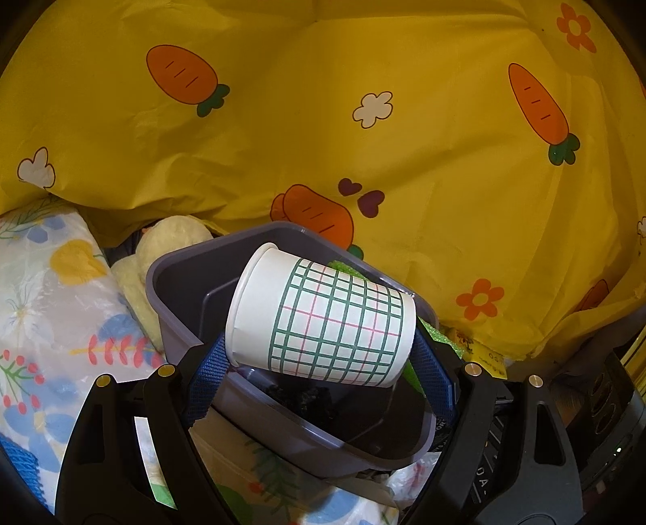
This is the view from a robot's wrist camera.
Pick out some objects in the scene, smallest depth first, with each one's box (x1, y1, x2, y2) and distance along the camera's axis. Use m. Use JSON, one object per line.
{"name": "blue woven fabric", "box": [409, 329, 457, 424], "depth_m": 0.074}
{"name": "blue woven fabric", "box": [182, 334, 229, 426], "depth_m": 0.076}
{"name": "gray plastic bin", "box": [146, 222, 438, 364], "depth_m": 0.206}
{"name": "cream plush toy", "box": [111, 216, 213, 352], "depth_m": 0.286}

